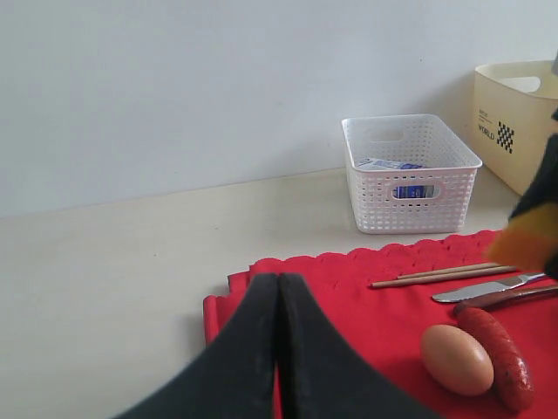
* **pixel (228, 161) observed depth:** 715 millimeters
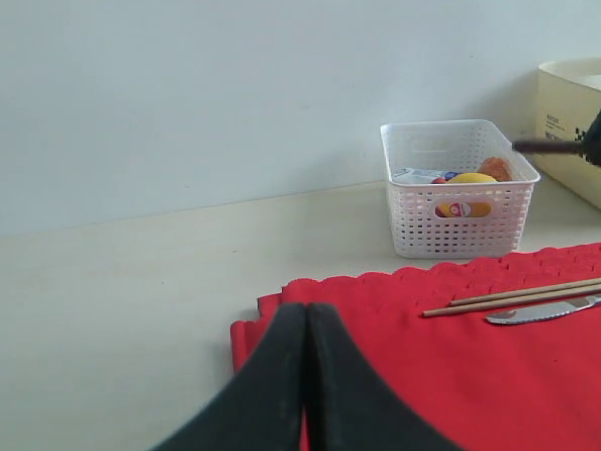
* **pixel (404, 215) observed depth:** 515 millimeters
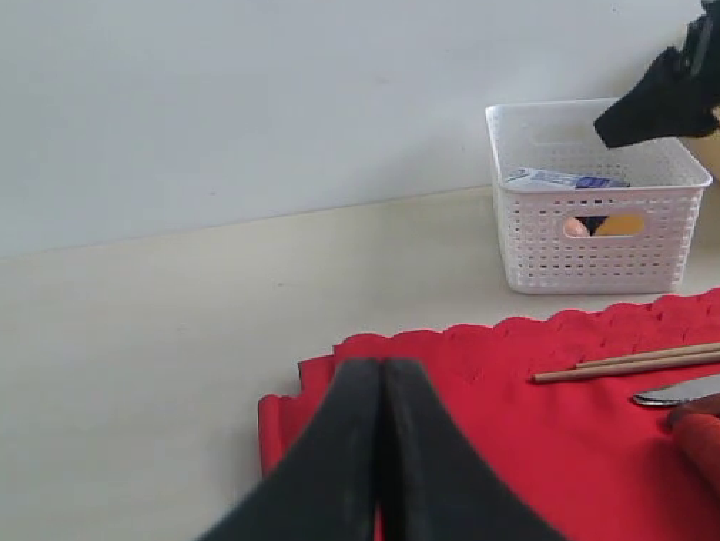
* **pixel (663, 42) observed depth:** 732 millimeters
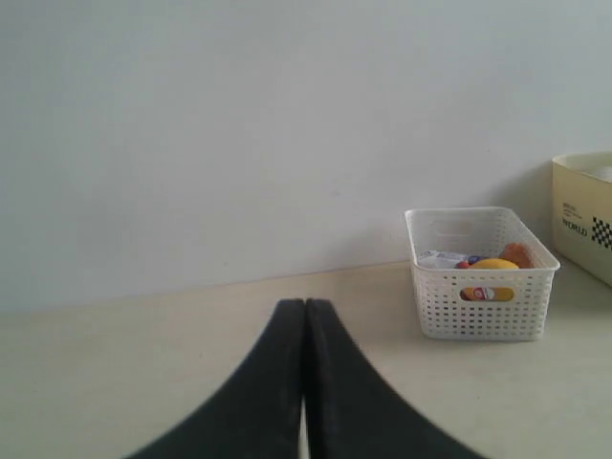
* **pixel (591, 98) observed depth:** 718 millimeters
